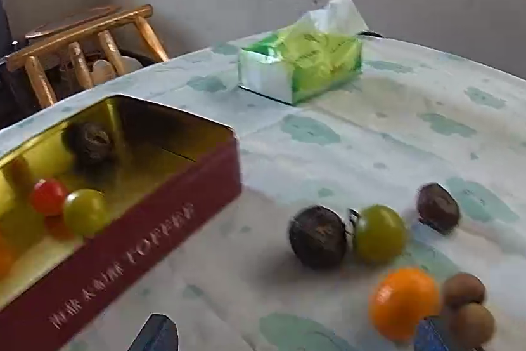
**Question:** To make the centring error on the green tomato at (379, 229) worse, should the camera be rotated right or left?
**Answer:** left

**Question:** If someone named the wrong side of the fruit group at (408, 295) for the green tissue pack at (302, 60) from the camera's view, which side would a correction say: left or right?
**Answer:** left

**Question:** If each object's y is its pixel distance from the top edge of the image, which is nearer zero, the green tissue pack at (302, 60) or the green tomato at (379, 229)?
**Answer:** the green tissue pack

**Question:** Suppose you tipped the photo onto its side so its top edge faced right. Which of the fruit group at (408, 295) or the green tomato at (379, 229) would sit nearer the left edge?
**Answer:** the fruit group

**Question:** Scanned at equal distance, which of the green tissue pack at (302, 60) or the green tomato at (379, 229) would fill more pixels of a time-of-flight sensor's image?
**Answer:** the green tissue pack

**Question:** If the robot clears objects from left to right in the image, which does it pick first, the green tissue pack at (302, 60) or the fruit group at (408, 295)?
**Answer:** the green tissue pack

